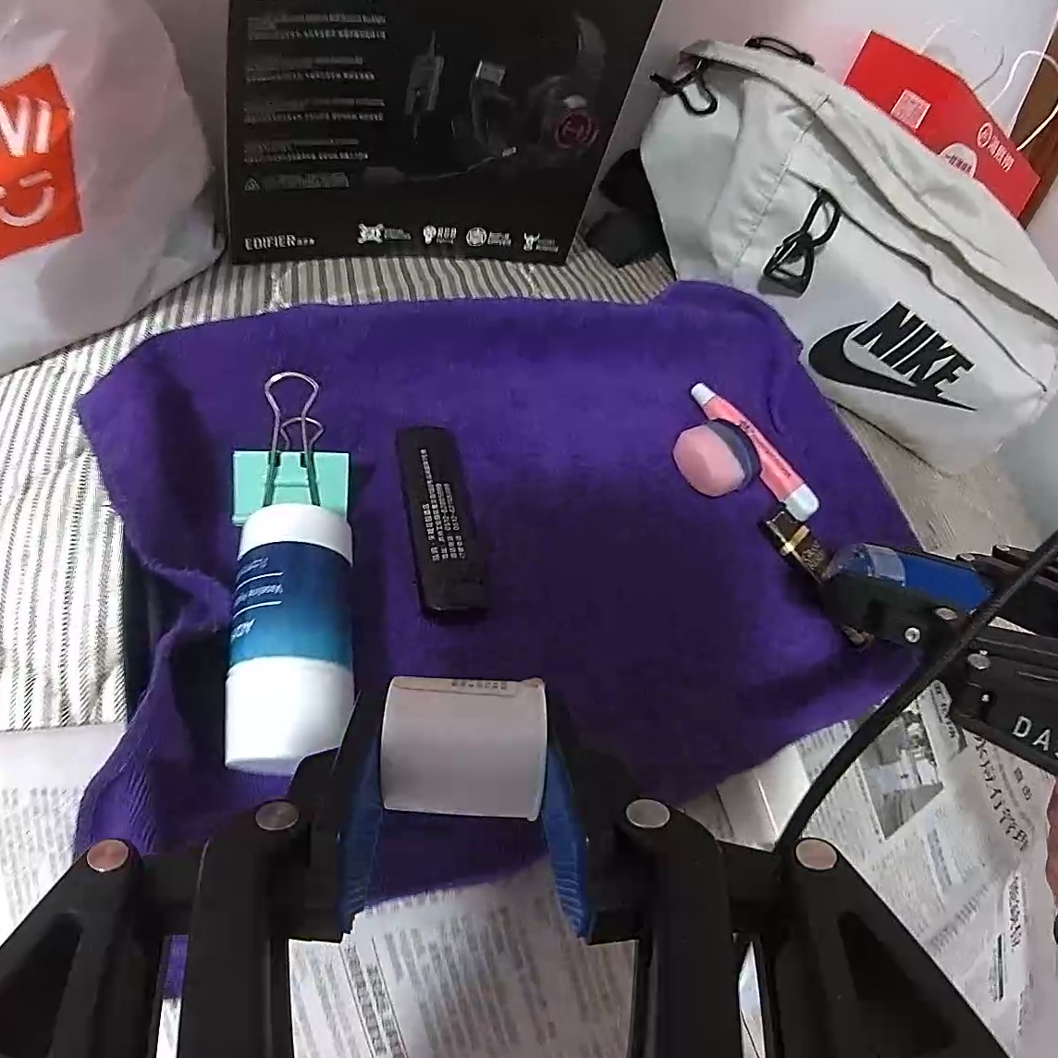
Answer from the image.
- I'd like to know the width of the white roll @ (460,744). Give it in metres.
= 0.03
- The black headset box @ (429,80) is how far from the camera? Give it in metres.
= 0.20
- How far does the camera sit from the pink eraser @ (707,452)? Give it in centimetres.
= 23
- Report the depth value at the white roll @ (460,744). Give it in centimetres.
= 10
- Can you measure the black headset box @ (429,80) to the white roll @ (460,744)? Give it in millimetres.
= 288
